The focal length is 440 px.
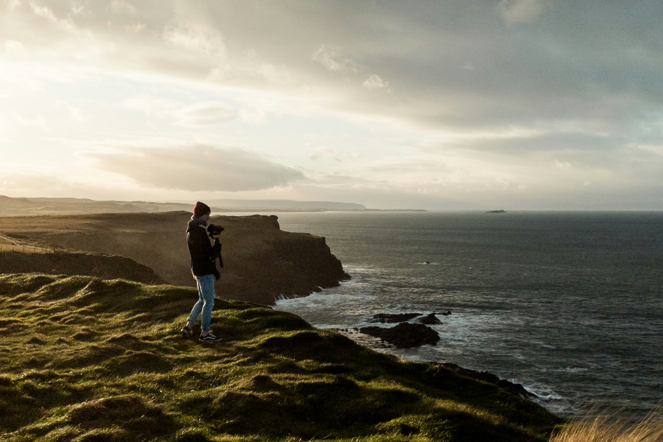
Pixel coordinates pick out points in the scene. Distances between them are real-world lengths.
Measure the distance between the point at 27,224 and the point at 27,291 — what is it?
63.0m

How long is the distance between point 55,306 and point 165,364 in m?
8.22

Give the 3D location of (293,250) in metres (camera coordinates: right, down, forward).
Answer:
(-6.61, 5.28, 75.57)

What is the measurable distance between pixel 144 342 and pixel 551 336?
42748 millimetres

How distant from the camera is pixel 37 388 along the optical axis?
9112 mm

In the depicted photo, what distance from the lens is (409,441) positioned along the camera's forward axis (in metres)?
7.12

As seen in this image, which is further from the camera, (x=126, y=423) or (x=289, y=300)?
(x=289, y=300)

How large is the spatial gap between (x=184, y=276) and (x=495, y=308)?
133 ft

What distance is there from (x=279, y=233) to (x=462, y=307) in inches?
1414

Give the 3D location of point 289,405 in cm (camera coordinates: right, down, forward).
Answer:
(-86, 382, 894)

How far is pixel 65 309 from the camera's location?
1633cm

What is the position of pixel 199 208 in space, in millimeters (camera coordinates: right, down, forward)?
(-3645, -311, 12235)

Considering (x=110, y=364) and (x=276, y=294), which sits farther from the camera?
(x=276, y=294)

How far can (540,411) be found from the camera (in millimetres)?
10028

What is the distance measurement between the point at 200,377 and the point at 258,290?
51884mm

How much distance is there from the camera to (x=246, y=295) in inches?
2296

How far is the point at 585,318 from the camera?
5124 centimetres

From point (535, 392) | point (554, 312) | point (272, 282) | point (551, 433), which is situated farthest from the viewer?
point (272, 282)

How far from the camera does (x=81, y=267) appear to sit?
33498 millimetres

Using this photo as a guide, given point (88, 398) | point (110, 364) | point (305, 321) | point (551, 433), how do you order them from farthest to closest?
point (305, 321) > point (110, 364) > point (88, 398) > point (551, 433)

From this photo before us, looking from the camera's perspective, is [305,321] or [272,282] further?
[272,282]

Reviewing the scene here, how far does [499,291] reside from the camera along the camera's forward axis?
66.5 m

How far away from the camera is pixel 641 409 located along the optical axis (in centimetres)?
2774
